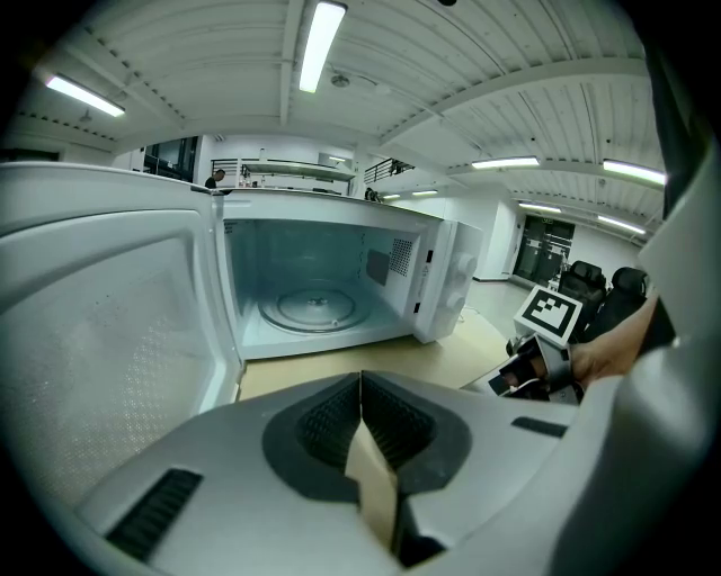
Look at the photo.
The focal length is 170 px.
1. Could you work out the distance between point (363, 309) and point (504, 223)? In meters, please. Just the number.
5.687
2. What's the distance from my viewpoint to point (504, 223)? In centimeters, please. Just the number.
384.5
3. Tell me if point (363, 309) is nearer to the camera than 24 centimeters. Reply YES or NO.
NO
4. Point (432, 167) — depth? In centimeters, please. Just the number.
349.3
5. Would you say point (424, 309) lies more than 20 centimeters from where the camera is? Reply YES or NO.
YES
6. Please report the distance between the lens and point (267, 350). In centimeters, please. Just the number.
24.2
